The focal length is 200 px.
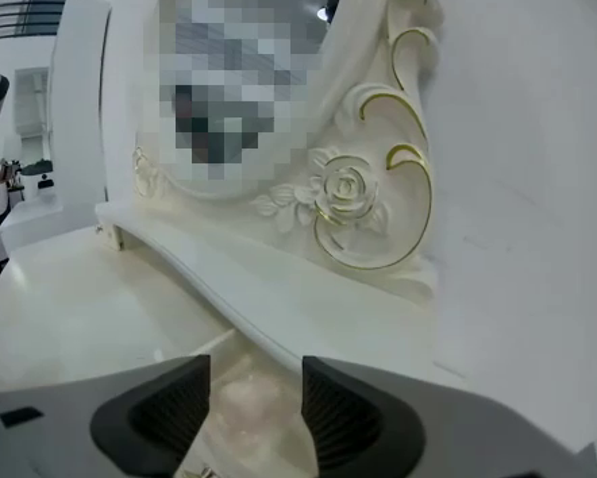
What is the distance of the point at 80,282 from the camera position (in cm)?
23.7

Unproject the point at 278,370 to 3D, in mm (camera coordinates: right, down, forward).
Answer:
(-12, 102, 141)

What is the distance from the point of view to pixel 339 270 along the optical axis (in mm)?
239

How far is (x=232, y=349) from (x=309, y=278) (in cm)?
12.0

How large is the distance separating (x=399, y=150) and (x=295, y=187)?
0.390ft

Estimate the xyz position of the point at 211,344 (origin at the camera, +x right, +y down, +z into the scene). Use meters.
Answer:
(-0.071, 0.091, 0.148)

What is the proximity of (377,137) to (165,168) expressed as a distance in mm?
386

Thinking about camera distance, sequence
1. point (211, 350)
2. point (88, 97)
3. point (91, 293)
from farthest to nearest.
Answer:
point (88, 97) → point (91, 293) → point (211, 350)

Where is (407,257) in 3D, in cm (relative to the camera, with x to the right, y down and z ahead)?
(10.8, 1.7, 19.9)

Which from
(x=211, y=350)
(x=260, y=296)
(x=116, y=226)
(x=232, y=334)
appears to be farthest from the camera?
(x=116, y=226)

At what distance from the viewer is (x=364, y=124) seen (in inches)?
7.46

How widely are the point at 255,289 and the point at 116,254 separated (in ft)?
1.306

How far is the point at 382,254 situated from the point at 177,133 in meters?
0.400

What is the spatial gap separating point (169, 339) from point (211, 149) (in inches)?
11.36

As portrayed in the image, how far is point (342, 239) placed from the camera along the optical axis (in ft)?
0.749

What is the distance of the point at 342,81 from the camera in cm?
18.0

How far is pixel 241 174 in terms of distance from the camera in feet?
0.878

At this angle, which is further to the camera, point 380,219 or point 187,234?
point 187,234

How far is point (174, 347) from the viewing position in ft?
0.632

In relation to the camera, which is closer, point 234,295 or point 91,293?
point 234,295

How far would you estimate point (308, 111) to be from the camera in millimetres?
203

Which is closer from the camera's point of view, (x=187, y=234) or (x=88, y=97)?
(x=187, y=234)

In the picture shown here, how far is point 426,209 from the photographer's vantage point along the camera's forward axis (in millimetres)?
183
